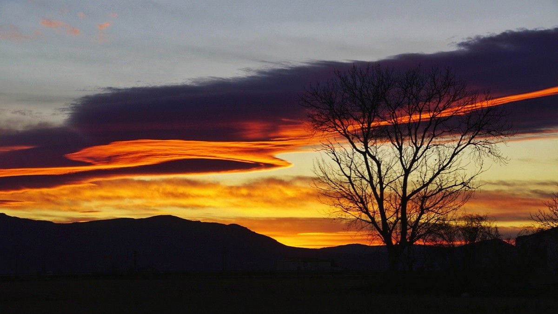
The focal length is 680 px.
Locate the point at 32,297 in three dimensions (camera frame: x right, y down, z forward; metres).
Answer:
(-12.31, 6.98, 33.72)

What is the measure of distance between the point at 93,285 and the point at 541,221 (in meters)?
36.2

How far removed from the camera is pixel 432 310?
2511cm

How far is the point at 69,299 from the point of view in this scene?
31297 millimetres

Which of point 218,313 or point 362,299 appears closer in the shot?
point 218,313

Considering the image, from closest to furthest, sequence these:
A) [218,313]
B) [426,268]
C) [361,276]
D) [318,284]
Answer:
[218,313] < [318,284] < [426,268] < [361,276]

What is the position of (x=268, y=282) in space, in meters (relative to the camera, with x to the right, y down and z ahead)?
(-0.81, 9.69, 52.34)

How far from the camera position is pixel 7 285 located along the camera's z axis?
4934 cm

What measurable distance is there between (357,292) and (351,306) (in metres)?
9.62

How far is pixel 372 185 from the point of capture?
123ft

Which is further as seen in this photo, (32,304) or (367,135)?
(367,135)

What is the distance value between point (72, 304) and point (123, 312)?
5442 millimetres

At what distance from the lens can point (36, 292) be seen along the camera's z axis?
3788cm

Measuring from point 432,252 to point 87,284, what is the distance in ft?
98.7

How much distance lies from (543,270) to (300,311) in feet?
193

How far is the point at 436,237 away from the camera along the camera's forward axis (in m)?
45.2

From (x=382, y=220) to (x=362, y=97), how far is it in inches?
276

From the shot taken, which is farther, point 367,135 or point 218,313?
point 367,135

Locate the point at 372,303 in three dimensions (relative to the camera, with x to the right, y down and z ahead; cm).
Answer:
(388, 609, 2809)

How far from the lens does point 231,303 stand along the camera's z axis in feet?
92.8

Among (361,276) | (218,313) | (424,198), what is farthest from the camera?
(361,276)

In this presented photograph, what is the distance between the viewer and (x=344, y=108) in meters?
38.5

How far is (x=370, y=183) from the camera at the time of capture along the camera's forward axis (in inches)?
1475
